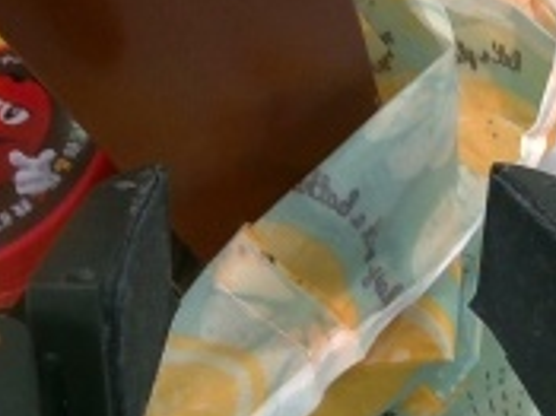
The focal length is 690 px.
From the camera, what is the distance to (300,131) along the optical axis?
130 millimetres

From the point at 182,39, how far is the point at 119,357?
2.08 inches

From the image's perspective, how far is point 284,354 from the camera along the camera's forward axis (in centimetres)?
12.6

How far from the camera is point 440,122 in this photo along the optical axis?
0.128 metres

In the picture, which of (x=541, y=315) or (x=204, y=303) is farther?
(x=204, y=303)

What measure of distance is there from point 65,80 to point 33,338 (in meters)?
0.046

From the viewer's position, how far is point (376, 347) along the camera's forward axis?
136mm

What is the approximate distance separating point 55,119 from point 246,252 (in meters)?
0.053

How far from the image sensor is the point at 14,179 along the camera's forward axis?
14.2 centimetres

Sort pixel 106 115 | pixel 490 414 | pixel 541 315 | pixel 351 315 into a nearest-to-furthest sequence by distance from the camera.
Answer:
pixel 541 315, pixel 106 115, pixel 351 315, pixel 490 414

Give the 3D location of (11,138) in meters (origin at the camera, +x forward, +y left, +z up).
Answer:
(0.148, 0.057, 0.015)

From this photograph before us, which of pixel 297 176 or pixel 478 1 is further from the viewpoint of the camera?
pixel 478 1

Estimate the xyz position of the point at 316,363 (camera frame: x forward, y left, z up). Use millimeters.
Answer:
(124, -7, -28)

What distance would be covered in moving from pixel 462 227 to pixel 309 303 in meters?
0.039

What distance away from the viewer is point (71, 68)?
10.1cm

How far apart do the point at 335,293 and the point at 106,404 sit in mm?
66

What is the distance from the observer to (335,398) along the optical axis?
0.136m

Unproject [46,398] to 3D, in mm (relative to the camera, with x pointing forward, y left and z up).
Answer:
(65, 22, -18)

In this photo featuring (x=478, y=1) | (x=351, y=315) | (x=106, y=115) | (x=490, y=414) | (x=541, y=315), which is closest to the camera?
(x=541, y=315)

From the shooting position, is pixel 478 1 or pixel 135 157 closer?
pixel 135 157

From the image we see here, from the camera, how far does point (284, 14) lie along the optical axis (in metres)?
0.108

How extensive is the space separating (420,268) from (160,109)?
0.200ft

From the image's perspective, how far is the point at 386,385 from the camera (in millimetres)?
137
